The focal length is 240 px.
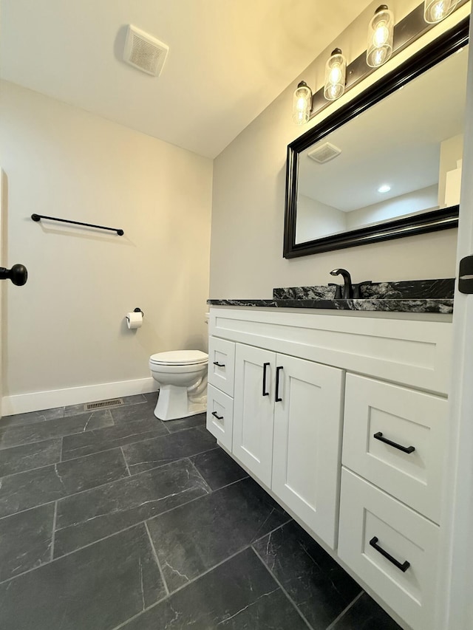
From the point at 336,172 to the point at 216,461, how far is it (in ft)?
5.56

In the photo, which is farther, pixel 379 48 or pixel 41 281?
pixel 41 281

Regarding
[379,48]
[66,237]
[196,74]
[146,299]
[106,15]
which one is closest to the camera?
[379,48]

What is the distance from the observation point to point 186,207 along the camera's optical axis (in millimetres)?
2348

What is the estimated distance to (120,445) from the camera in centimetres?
141

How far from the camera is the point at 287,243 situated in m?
1.56

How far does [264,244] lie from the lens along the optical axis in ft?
5.88

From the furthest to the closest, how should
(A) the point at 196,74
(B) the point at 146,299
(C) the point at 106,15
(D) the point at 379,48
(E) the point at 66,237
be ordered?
(B) the point at 146,299 > (E) the point at 66,237 > (A) the point at 196,74 > (C) the point at 106,15 > (D) the point at 379,48

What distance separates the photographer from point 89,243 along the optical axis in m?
1.95

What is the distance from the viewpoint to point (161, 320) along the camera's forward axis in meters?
2.29

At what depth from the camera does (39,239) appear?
178 centimetres

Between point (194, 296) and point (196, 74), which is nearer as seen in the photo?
point (196, 74)

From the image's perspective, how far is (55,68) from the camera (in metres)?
1.54

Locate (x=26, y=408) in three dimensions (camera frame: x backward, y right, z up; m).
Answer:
(-1.77, -1.53, -0.69)

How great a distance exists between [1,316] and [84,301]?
1.64 feet

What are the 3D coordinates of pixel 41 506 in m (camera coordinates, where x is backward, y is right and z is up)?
(-0.99, -0.79, -0.78)

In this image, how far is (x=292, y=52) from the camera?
139 centimetres

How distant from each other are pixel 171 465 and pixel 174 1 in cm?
231

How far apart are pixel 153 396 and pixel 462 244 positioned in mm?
2272

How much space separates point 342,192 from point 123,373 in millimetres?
2126

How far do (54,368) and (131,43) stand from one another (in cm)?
216

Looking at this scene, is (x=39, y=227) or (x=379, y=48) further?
(x=39, y=227)

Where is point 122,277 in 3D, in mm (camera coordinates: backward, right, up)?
(-2094, -984, 325)
